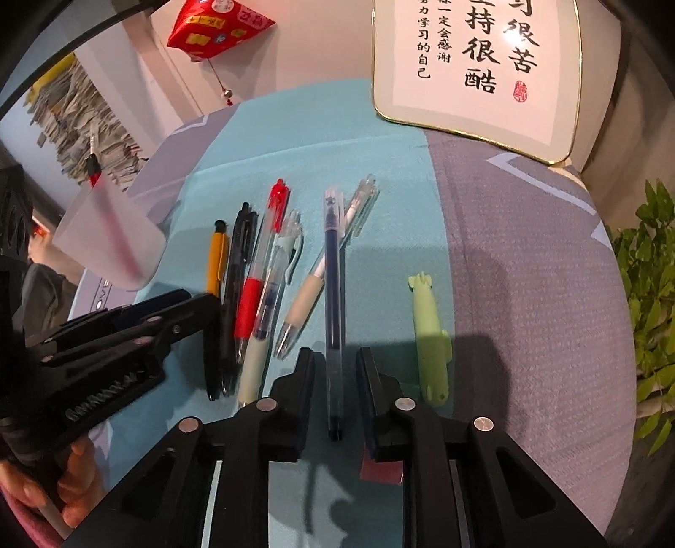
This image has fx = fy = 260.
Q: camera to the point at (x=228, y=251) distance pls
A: 0.179 m or so.
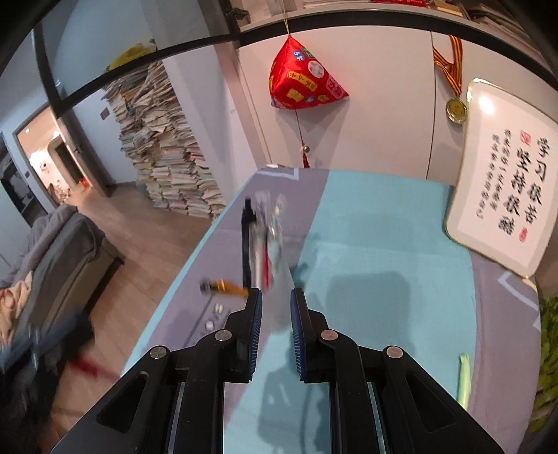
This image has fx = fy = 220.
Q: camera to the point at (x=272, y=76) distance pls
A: 0.375 m or so.
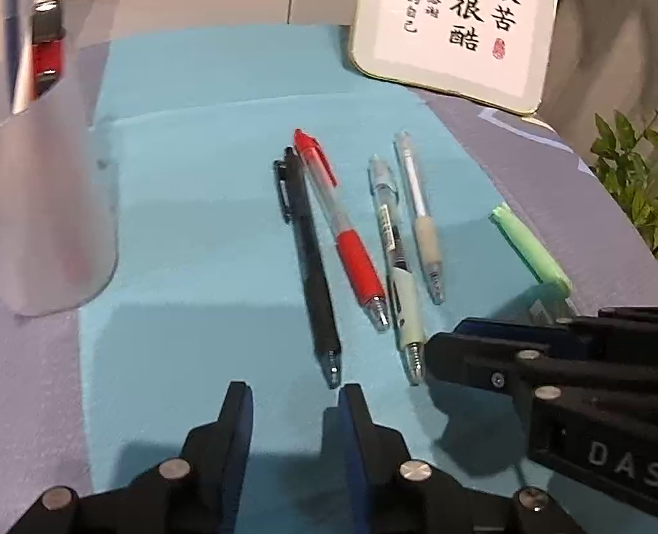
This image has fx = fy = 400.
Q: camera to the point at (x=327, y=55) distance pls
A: 0.334 m or so.
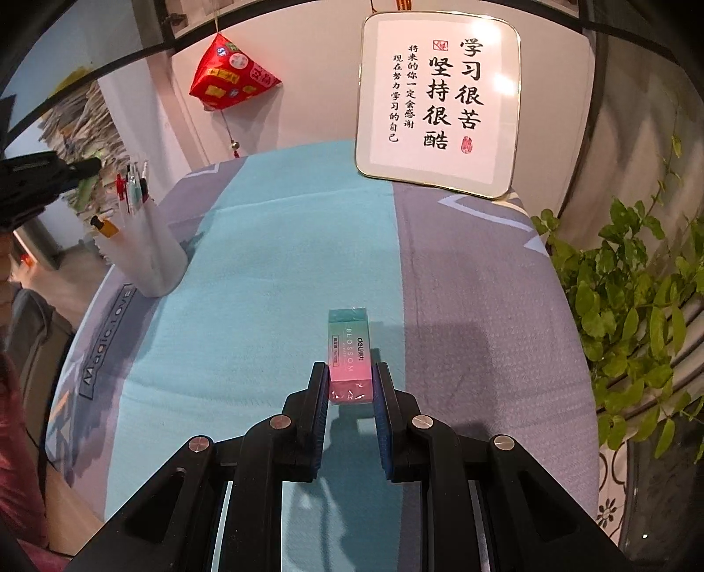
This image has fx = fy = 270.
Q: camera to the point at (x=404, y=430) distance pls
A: 0.075 m or so.
